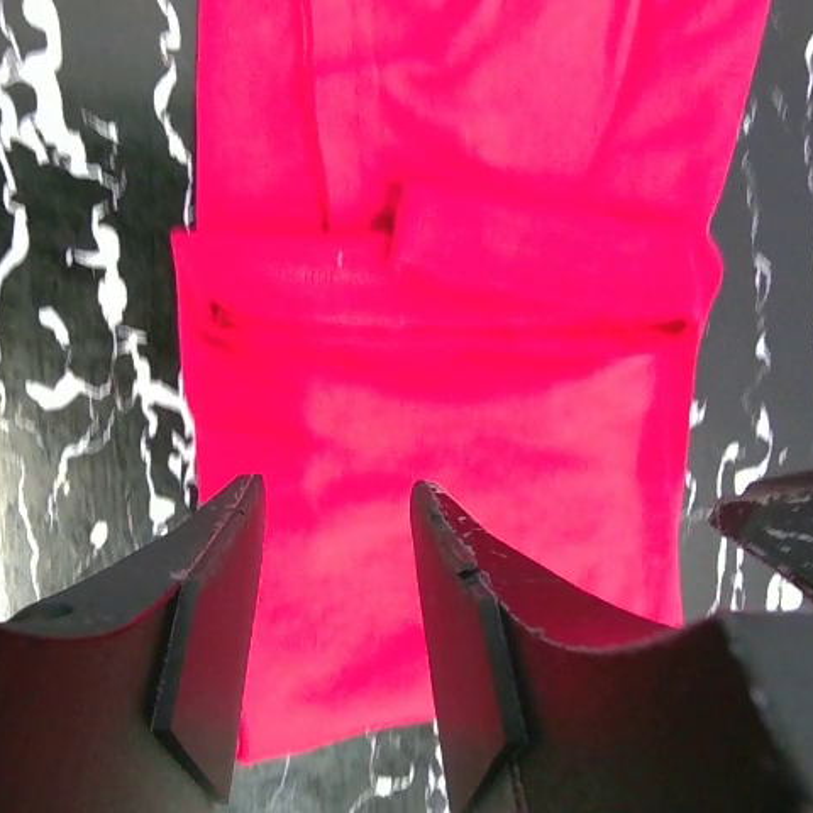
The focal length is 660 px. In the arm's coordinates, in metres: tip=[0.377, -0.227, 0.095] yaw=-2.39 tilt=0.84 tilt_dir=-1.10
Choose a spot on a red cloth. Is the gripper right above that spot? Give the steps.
Red cloth: at (447, 263)
Spot straight below the gripper: (277, 458)
Gap right in the picture ~ 0.049 m
Gap up in the picture ~ 0.062 m
Picture right, in the arm's axes = (cos(yaw), sin(yaw)) = (cos(-2.39), sin(-2.39)) = (-0.731, -0.683)
Picture up, in the arm's axes = (-sin(yaw), cos(yaw)) = (0.683, -0.731)
Move = gap right * picture right + gap up * picture up = 0.049 * (-0.731, -0.683) + 0.062 * (0.683, -0.731) = (0.007, -0.079) m
Goal = tip + move = (0.377, -0.227) + (0.007, -0.079) = (0.384, -0.306) m
Length of the move = sqrt(0.007**2 + (-0.079)**2) = 0.079 m
Lined up (within 0.02 m)? 0.079 >= 0.02, so no
